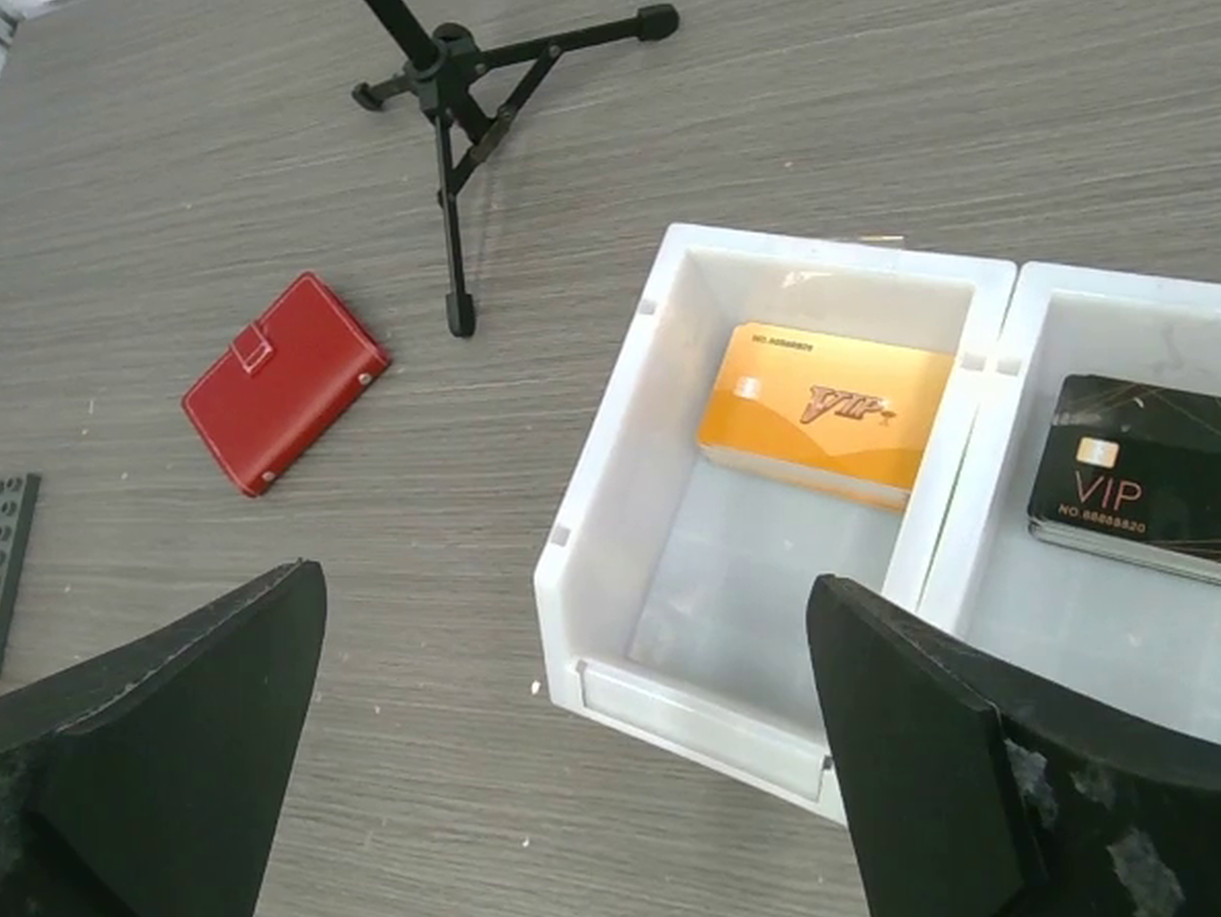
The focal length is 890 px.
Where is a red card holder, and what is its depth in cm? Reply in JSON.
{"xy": [299, 367], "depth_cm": 46.5}
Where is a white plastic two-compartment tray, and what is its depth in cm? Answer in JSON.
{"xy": [693, 543], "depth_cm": 36.8}
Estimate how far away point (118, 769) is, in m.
0.09
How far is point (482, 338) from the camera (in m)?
0.45
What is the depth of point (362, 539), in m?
0.44
